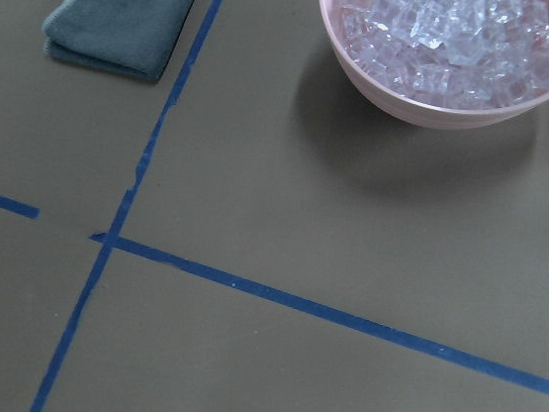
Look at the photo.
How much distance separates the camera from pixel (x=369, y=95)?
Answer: Approximately 32.8 cm.
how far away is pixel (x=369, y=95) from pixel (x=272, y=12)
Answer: Approximately 15.9 cm.
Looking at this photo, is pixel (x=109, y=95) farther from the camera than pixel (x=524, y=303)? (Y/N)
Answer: Y.
